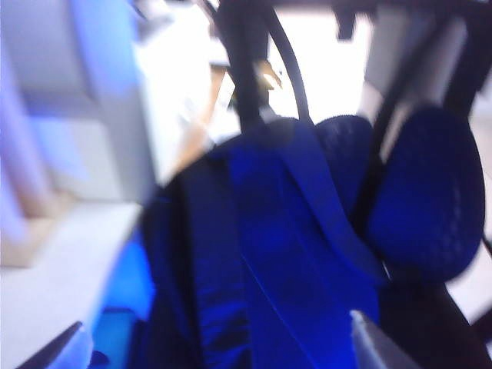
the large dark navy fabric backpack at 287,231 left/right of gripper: Right
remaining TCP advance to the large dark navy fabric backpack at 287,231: 13.3in
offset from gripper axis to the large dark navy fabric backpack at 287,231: 2.2in right, 8.5in down
